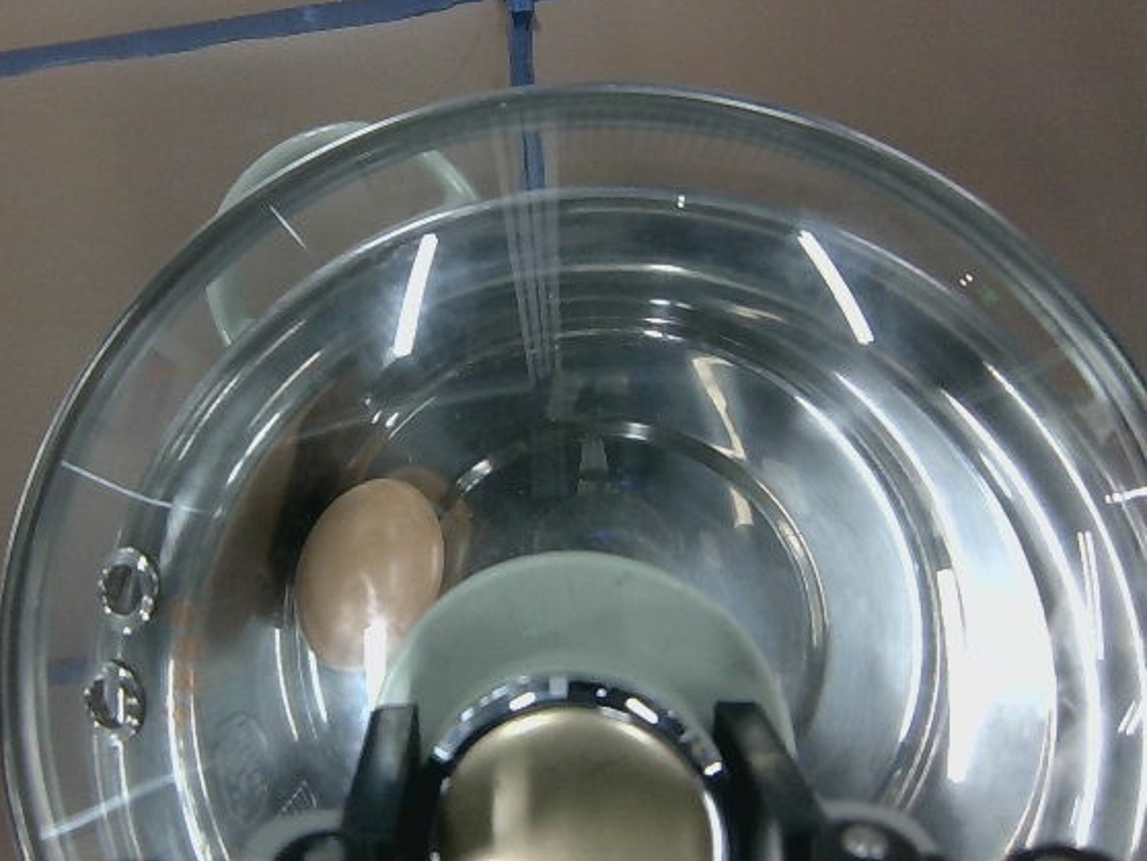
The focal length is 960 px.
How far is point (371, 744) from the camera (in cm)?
14.2
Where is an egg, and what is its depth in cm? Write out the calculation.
Pixel: (373, 555)
Edges: (309, 642), (427, 497)
Size in pixels = √((427 - 309)² + (642 - 497)²) = 187 px
Physical size ≈ 5.3 cm
Distance from the camera = focal length × physical size / size in pixels = 960 × 5.3 / 187 = 27.2 cm
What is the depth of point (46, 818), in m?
0.205
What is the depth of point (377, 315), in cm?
23.7
